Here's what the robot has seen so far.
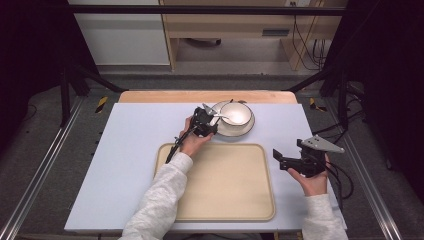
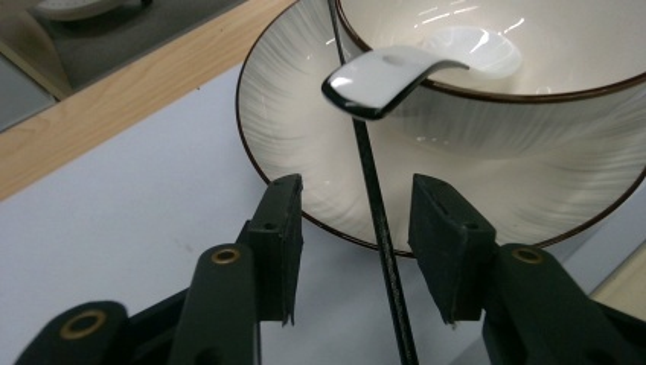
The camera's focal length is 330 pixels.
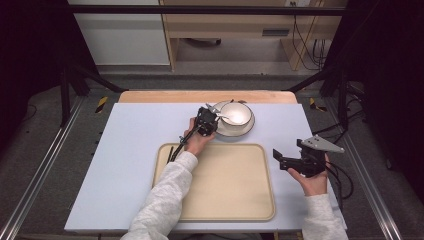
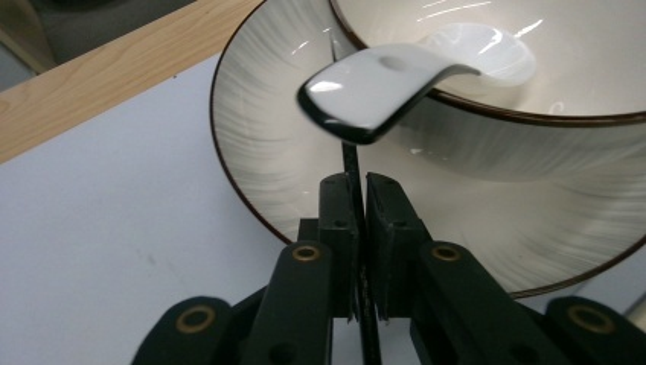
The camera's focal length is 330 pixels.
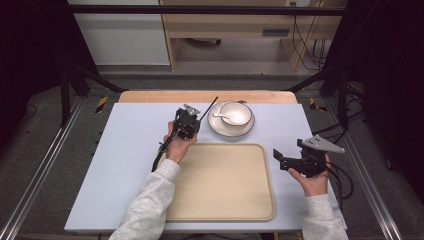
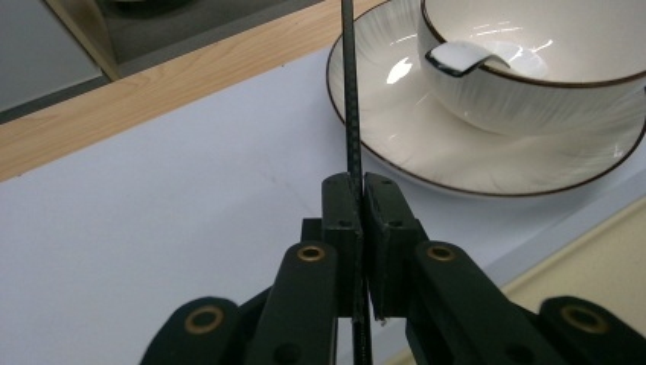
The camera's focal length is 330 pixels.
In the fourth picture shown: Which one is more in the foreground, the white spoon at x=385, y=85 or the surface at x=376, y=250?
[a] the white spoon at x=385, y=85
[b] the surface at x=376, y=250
a
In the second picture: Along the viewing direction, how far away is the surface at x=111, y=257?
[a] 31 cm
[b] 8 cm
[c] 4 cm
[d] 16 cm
d
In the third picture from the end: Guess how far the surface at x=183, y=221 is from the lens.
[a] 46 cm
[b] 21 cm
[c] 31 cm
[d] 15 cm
d
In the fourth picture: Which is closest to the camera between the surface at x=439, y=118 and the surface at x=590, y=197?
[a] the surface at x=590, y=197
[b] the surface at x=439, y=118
b
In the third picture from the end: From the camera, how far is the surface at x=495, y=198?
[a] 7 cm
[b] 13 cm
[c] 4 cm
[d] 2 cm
b
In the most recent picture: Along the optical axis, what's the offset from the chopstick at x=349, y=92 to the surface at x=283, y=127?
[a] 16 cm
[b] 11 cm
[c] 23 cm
b
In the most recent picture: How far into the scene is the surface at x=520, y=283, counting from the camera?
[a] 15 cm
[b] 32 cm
a
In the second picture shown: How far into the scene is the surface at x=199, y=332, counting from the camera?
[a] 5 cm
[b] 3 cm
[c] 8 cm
a
